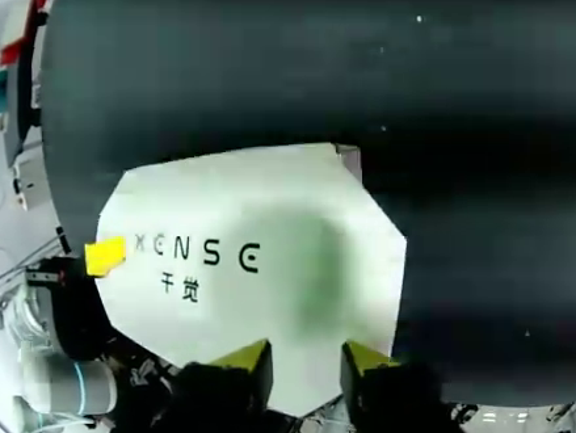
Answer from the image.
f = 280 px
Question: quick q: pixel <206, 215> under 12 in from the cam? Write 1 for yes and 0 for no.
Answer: 1

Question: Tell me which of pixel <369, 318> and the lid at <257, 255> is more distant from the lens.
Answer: The lid at <257, 255>

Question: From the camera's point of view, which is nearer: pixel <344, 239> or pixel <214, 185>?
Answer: Pixel <344, 239>

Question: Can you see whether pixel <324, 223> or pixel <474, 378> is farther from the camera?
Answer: Pixel <474, 378>

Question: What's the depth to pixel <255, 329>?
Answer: 5.7 in

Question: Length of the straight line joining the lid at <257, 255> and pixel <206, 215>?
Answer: 1.7 in

